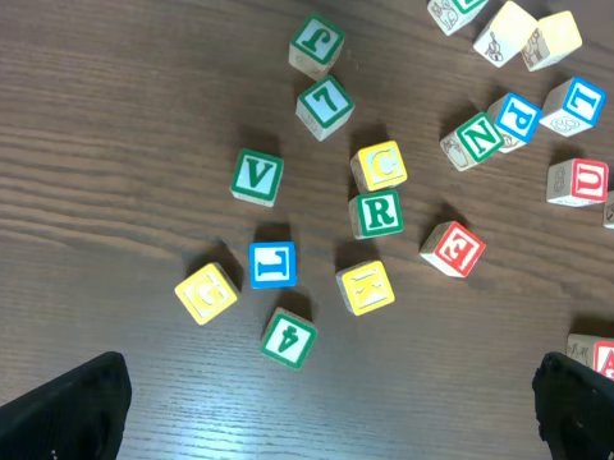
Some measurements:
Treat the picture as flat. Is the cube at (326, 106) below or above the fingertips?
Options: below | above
above

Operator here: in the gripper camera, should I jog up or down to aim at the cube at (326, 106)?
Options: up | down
up

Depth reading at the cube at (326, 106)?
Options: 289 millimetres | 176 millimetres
289 millimetres

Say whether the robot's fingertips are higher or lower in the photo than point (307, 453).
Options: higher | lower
higher

